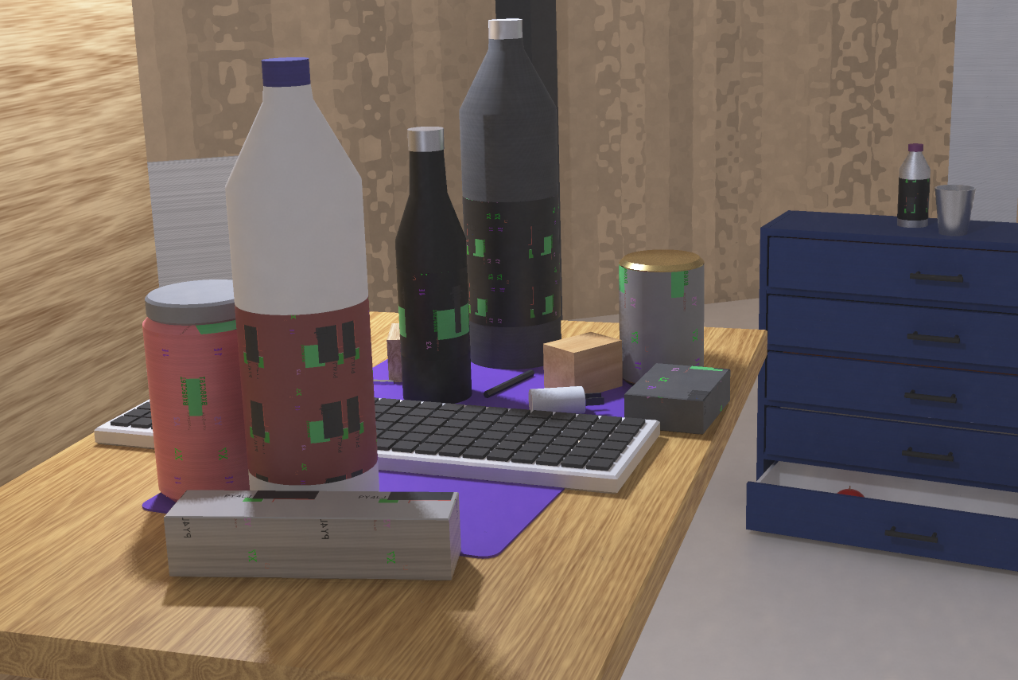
Q1. From this vantage point, how far off is the bottle at (301, 296)?
(A) 1.7 metres
(B) 0.5 metres
(C) 3.3 metres
(D) 0.9 metres
A1. D

Q2. 0.5 metres — is the charger at (563, 400) closer than that to the camera?
(A) Yes
(B) No
A2. B

Q3. What's the depth to the jar at (195, 388)?
(A) 2.4 metres
(B) 1.5 metres
(C) 1.0 metres
A3. C

